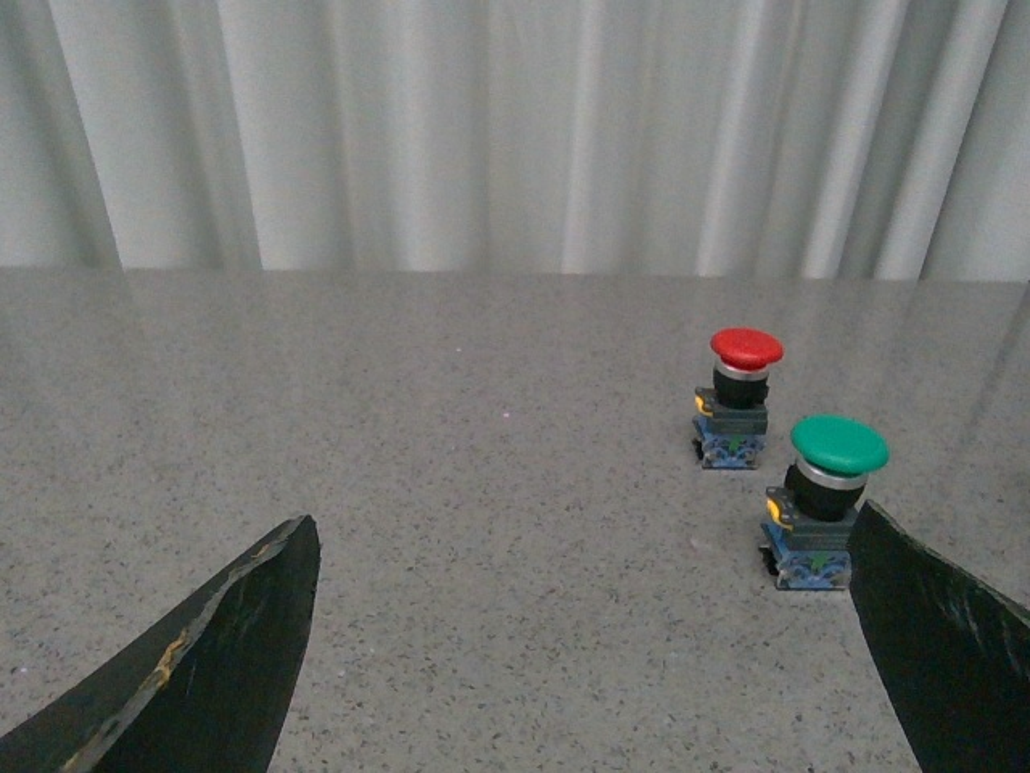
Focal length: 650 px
Q: Estimate the true distance between the green button at <839, 443> and the red-capped button at <742, 347>.
A: 9.3 cm
Q: How wide must the gripper open to fit around the red-capped button at <742, 347>?
A: 3.6 cm
Q: What's the distance from my viewpoint to the red-capped button at <742, 347>?
A: 34.2 cm
